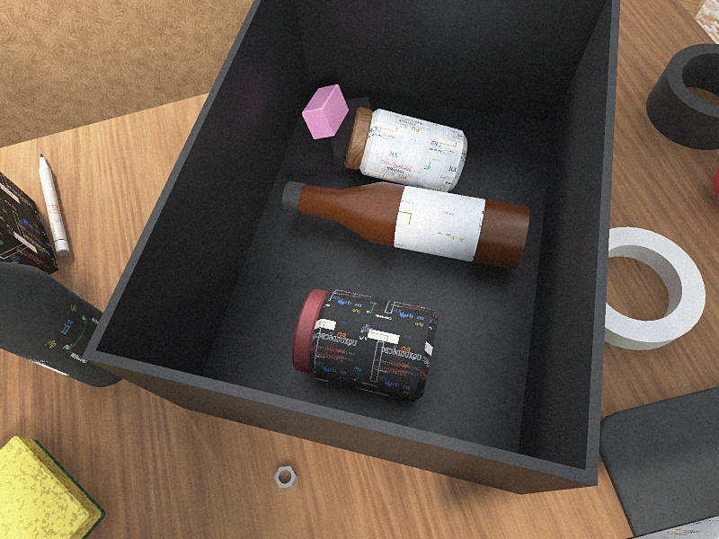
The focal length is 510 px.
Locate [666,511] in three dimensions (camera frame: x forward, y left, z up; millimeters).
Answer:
(397, -239, -189)

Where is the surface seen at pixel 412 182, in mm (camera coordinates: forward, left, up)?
(501, -53, 86)

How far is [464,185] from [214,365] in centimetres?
31.3

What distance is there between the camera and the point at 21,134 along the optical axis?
1.006 meters

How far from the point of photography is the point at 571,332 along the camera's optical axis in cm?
34.2

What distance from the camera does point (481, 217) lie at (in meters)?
0.454

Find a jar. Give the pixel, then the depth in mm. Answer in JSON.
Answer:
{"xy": [406, 150], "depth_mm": 478}

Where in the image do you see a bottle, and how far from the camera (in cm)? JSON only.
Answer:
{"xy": [420, 219], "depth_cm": 46.1}

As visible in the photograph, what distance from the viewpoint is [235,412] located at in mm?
379

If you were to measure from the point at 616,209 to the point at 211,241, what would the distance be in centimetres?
40.4

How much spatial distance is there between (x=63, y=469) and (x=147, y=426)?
0.076m

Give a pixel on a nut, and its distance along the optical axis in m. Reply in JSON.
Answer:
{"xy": [279, 473], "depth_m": 0.426}

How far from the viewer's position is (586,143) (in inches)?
15.94

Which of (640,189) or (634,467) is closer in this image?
(634,467)

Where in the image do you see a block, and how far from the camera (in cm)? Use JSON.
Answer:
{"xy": [325, 111], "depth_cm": 50.9}

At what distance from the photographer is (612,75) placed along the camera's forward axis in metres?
0.380

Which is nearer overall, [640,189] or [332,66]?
[640,189]

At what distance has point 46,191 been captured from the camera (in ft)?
1.832

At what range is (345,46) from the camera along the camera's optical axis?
0.548m

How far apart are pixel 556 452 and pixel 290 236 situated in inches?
12.67

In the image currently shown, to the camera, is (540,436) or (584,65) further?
(584,65)
